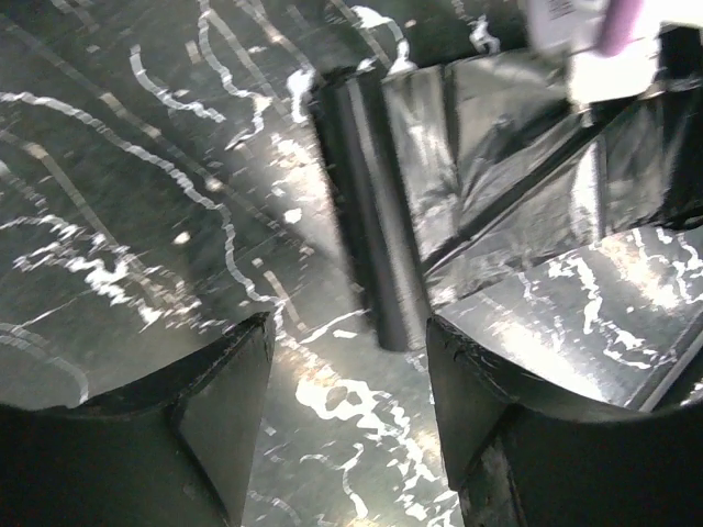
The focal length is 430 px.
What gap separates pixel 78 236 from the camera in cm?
17.3

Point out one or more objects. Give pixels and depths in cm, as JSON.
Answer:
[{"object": "white label", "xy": [562, 20], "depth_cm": 11.8}]

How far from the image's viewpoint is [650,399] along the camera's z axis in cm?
29.4

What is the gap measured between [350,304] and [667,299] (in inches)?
8.38

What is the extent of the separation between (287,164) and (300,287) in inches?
2.24

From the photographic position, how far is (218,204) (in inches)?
7.26

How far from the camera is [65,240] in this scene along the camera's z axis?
172 mm

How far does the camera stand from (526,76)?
0.684 ft

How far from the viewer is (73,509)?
0.048 metres

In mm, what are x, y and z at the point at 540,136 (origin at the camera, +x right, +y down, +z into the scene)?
(97, -67, 219)

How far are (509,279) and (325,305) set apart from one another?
0.103m

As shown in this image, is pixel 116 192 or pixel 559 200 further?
pixel 559 200

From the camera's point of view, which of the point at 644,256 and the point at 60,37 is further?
the point at 644,256

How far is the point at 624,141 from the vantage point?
9.22 inches

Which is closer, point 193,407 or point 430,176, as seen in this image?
point 193,407

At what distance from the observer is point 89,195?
0.558 ft

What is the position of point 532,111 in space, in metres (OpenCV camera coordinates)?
(0.090, -0.079, 0.214)

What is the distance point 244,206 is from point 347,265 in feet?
0.182
